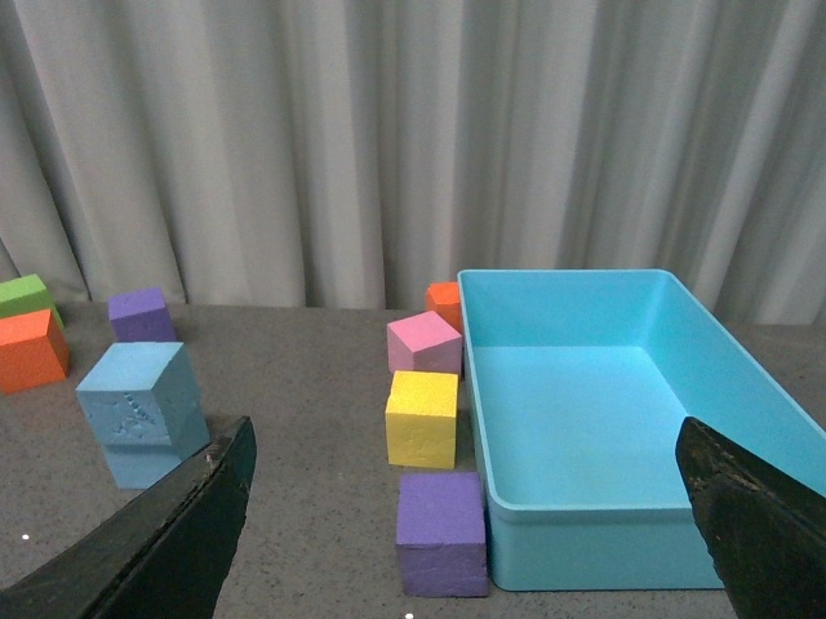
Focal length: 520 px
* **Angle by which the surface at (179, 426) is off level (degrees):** 89
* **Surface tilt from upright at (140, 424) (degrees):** 2
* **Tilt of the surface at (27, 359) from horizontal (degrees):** 88
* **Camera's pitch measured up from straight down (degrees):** 61
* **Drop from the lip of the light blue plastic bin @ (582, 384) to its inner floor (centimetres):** 9.8
